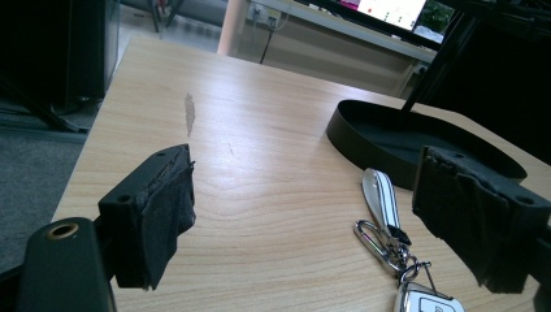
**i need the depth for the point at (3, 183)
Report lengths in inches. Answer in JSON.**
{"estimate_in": 34.7}

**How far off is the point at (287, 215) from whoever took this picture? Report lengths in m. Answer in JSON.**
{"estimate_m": 0.199}

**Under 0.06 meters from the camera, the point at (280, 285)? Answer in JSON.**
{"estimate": false}

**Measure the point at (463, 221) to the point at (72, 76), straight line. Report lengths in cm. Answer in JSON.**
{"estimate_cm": 148.8}

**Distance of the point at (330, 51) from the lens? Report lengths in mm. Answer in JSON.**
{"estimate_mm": 1690}

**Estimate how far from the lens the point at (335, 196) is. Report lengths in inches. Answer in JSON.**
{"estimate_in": 9.3}

